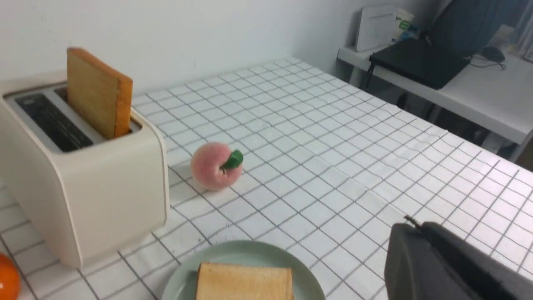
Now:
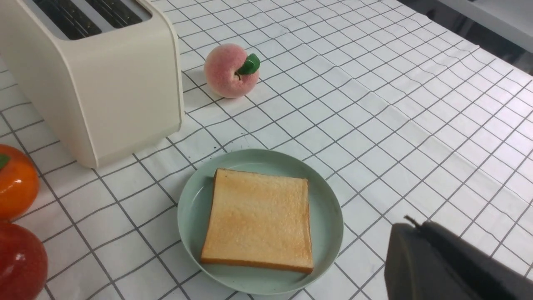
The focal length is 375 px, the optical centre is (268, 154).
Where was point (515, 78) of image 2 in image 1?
[484, 159]
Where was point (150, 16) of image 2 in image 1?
[139, 127]
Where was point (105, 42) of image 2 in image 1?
[96, 153]
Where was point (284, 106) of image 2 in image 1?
[267, 196]
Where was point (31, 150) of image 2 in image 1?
[15, 251]
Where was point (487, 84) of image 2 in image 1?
[459, 166]
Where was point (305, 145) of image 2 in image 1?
[289, 233]
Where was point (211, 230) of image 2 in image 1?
out of view
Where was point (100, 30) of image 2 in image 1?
[91, 142]
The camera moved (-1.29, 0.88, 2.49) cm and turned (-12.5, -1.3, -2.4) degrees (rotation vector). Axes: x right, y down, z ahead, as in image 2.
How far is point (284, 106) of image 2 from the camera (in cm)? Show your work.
In image 1: (267, 196)
Lens distortion: small
Corrected for the turn = (267, 196) rotated by (12.5, 1.3, 2.4) degrees = (276, 114)
Shift in x = 276 − 284 = -8 px, too small to triangulate
Depth by eye ≈ 57.1 cm
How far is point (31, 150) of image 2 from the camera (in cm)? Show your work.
In image 1: (15, 251)
Lens distortion: small
Corrected for the turn = (15, 251) rotated by (12.5, 1.3, 2.4) degrees = (32, 156)
Shift in y = 156 − 150 = 6 px, too small to triangulate
Depth by eye ≈ 44.2 cm
